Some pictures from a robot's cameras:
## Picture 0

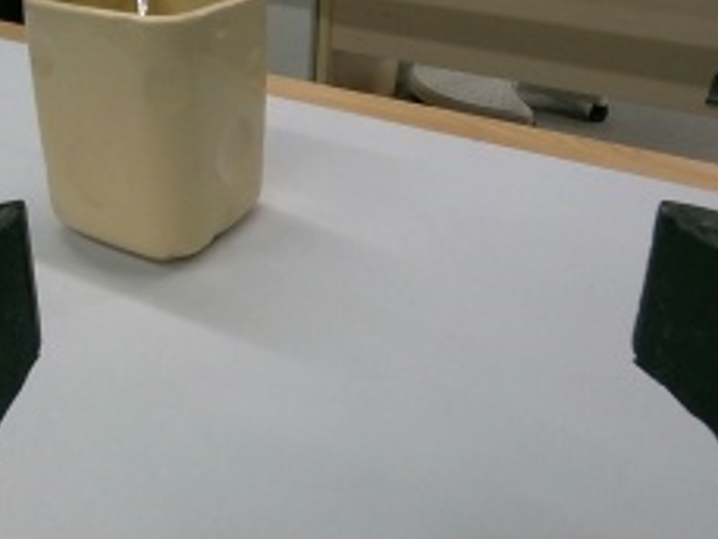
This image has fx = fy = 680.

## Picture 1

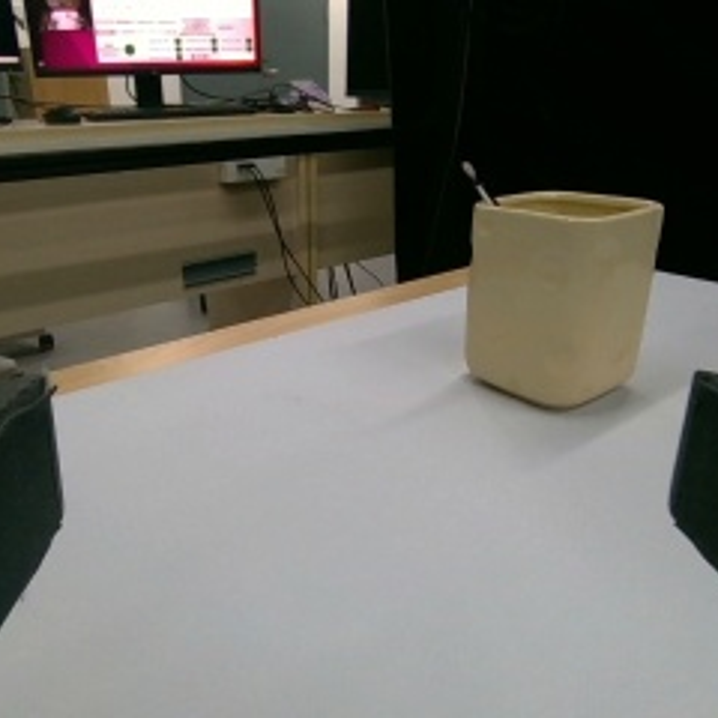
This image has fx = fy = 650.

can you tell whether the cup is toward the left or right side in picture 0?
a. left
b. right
a
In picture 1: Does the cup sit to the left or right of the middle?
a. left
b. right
b
